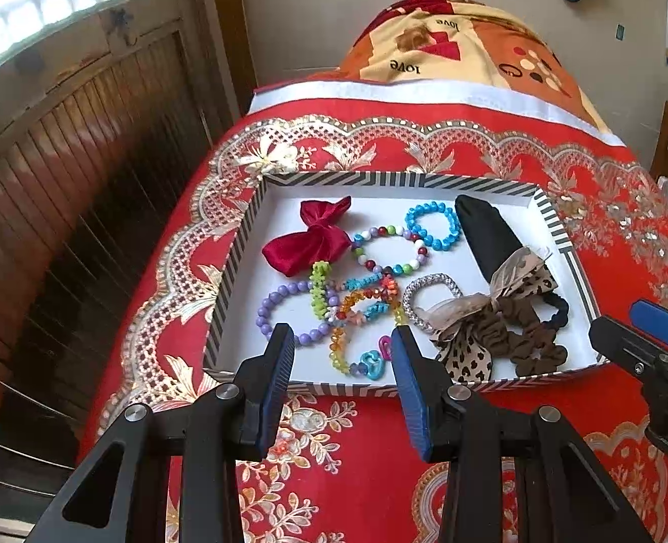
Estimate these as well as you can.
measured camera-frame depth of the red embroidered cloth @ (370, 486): 18 cm
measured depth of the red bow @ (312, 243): 28 cm
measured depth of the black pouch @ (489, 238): 27 cm
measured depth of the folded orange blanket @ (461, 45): 43 cm
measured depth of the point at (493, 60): 44 cm
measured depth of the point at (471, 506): 4 cm
